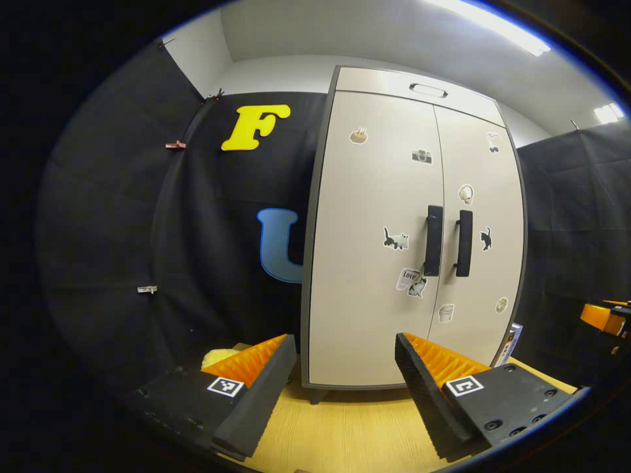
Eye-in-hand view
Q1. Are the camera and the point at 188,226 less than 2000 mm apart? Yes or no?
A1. Yes.

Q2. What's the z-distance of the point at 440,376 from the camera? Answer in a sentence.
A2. The camera sees the point at 440,376 at a depth of 72 mm.

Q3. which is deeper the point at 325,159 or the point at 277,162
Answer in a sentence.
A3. Between the point at 325,159 and the point at 277,162, the greater distance from the camera belongs to the point at 277,162.

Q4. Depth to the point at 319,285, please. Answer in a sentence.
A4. From where the picture was taken, the point at 319,285 is about 369 mm away.

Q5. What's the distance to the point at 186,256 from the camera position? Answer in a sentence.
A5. Judging by eye, the point at 186,256 is 767 mm from the camera.

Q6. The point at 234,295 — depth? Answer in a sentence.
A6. The point at 234,295 lies at roughly 772 mm from the camera.

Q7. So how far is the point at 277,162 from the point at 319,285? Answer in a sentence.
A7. The point at 277,162 and the point at 319,285 are 634 mm apart.

